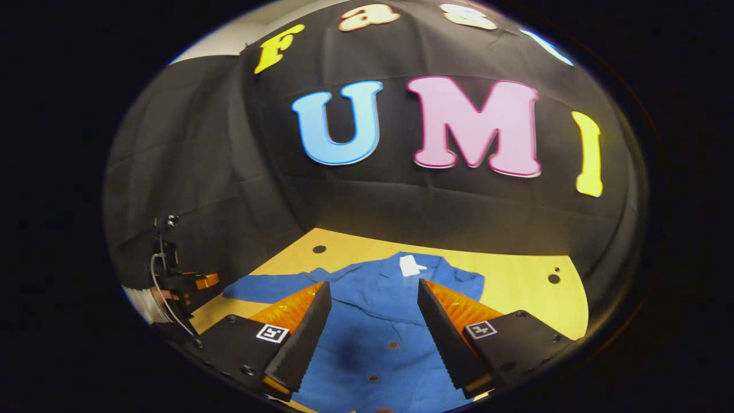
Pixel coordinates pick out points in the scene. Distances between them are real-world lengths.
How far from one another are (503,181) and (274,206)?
0.925 metres

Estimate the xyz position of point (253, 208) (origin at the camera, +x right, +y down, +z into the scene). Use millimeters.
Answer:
(-550, -15, 746)

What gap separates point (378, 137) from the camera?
504mm

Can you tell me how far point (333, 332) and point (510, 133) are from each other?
2.249 feet

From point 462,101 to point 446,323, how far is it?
51.5cm

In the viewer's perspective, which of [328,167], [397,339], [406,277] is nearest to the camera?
[397,339]

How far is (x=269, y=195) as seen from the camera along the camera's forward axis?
2.565 feet

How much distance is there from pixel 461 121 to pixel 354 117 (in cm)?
31.4

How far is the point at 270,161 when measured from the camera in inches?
27.72

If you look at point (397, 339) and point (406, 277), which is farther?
point (406, 277)

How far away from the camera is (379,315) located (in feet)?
1.143

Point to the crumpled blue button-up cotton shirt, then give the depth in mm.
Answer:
(378,310), 364 mm

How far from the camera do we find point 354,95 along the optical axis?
452 millimetres

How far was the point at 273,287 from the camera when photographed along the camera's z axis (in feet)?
1.629

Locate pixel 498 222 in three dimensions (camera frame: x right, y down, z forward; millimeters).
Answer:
(400, 41, 468)

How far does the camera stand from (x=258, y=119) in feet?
1.965

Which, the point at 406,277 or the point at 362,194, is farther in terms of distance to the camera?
the point at 362,194

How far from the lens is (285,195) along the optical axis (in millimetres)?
789
